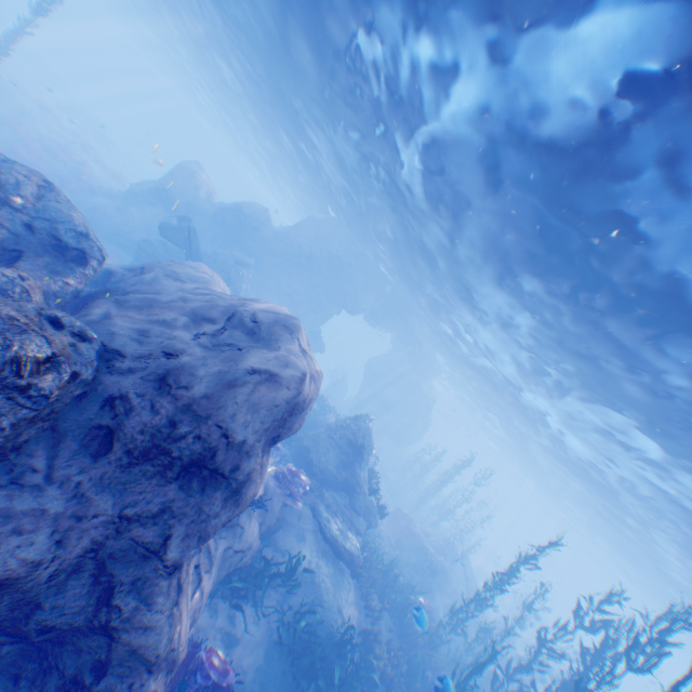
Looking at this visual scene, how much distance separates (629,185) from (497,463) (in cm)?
6671

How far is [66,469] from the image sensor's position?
14.4 ft

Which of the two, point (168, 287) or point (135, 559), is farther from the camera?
point (168, 287)

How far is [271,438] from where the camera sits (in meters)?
6.31

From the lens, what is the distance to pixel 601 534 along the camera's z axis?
34.3m

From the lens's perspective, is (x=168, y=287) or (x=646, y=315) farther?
(x=646, y=315)

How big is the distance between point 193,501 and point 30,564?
1.76 meters

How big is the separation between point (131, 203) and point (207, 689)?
2935cm

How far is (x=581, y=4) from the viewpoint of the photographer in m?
5.65

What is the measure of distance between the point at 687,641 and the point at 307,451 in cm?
5312

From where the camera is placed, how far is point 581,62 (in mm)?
6242

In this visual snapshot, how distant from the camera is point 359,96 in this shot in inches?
515

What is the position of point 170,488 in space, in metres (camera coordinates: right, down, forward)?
(-2.42, 1.96, 4.76)

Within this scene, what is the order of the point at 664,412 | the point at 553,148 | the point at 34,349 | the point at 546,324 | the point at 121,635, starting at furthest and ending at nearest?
the point at 546,324, the point at 664,412, the point at 553,148, the point at 121,635, the point at 34,349

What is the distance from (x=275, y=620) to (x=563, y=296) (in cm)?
1313

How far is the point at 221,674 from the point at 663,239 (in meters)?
12.2

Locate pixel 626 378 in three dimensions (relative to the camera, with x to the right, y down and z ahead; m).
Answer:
(9.79, 1.15, 12.07)

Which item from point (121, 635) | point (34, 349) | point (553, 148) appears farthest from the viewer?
point (553, 148)

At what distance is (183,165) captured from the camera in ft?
81.9

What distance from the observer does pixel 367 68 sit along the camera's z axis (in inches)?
451

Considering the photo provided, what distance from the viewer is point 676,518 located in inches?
671

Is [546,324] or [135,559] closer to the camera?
[135,559]

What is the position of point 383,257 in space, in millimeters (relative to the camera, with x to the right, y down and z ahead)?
(2884, -6813, 26750)
